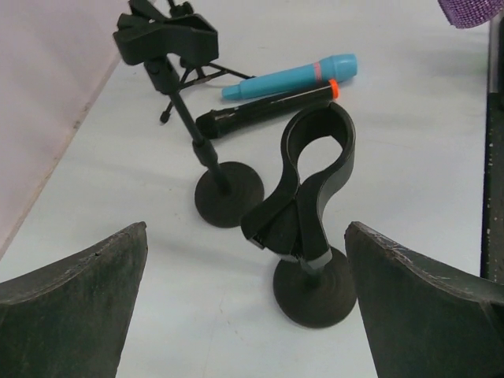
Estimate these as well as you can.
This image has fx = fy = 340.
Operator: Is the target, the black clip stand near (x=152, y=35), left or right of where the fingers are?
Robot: Left.
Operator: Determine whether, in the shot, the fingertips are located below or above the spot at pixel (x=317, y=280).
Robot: Above.
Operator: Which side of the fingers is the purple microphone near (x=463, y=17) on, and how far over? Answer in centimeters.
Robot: 16.0 centimeters to the right.
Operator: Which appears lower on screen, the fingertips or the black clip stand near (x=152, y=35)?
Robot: The fingertips.
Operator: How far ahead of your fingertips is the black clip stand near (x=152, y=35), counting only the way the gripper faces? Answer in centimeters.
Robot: 17.4 centimeters.
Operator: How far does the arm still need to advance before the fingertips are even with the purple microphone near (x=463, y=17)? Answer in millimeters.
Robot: 174 millimeters.
